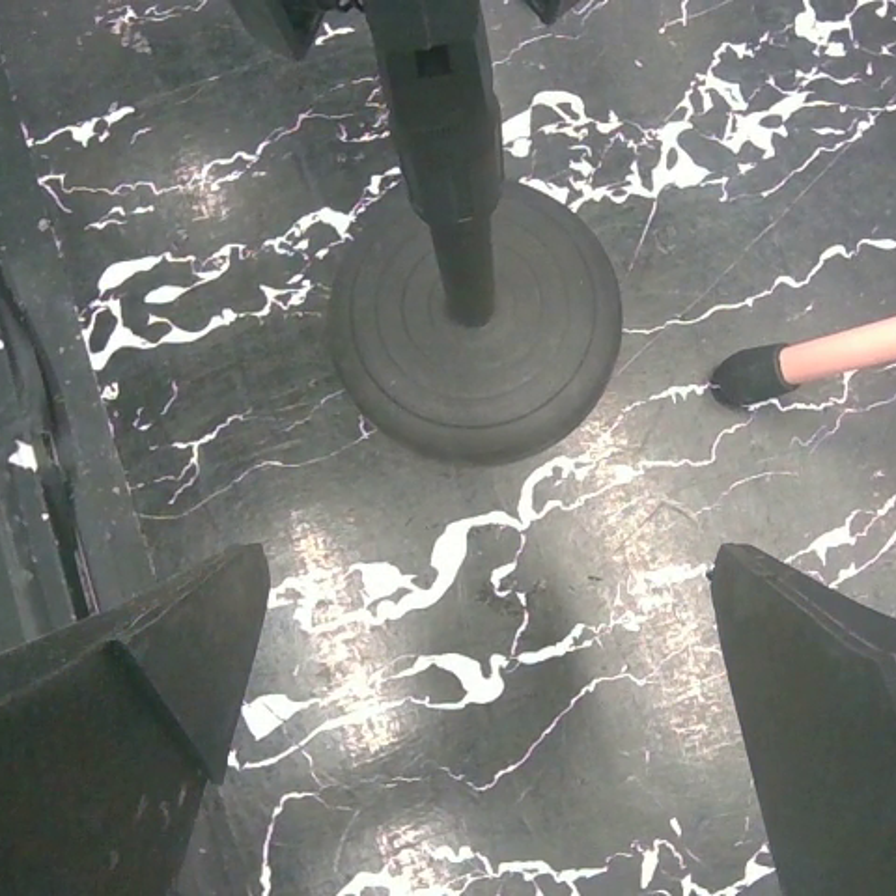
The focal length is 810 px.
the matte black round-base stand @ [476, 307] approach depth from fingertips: 0.140 m.
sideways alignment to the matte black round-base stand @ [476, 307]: 0.004 m to the left.
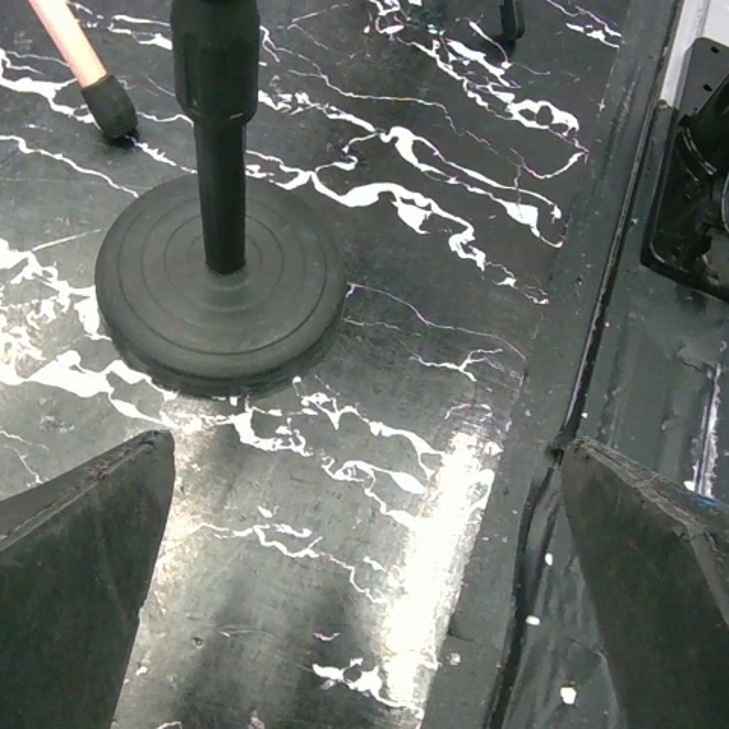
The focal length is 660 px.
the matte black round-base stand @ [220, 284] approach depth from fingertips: 0.123 m.
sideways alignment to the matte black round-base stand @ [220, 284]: 0.064 m to the left.
